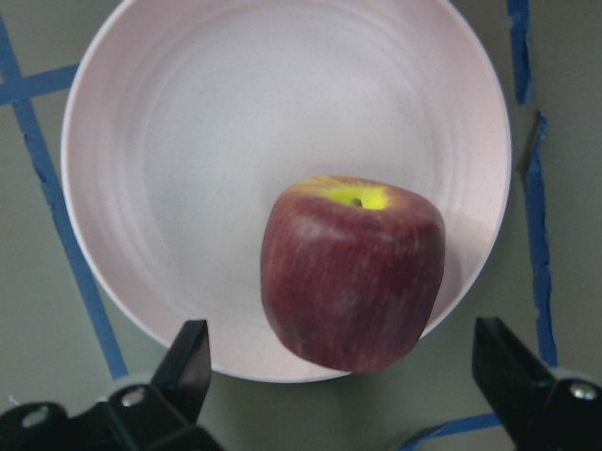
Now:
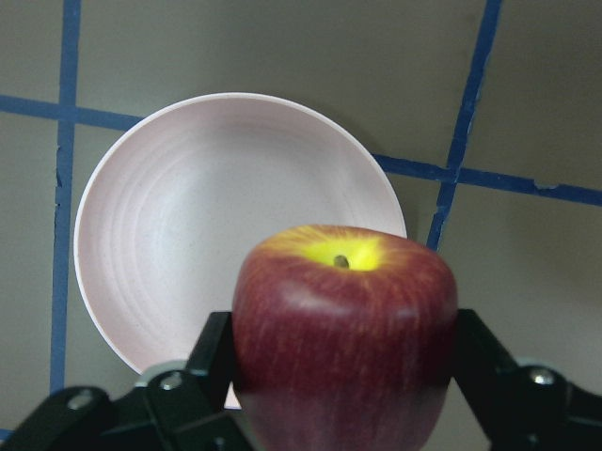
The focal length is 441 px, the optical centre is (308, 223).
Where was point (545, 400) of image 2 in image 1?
on the gripper
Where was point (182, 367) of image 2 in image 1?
on the gripper
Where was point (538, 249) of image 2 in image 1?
out of view
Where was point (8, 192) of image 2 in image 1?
out of view
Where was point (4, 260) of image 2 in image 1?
[21, 295]
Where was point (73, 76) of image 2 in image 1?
[6, 40]
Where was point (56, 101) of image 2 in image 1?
[1, 81]
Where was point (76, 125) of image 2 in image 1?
[33, 100]
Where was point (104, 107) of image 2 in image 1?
[55, 64]
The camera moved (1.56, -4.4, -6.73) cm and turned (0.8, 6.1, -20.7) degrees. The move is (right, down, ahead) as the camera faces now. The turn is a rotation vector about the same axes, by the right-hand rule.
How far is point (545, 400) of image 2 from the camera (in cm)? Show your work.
Same point in image 1: it moves with the camera, so can't triangulate
Estimated depth ≈ 9.6 cm
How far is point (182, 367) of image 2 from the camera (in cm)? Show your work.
Same point in image 1: it moves with the camera, so can't triangulate
Estimated depth ≈ 11.4 cm
